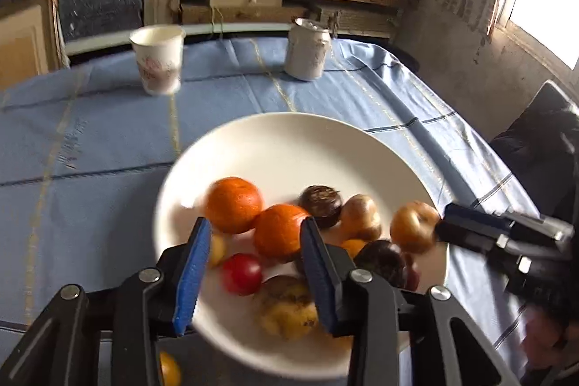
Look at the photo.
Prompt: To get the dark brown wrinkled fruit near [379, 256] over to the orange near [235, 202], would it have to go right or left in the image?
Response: left

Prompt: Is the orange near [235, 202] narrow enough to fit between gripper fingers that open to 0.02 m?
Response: Nope.

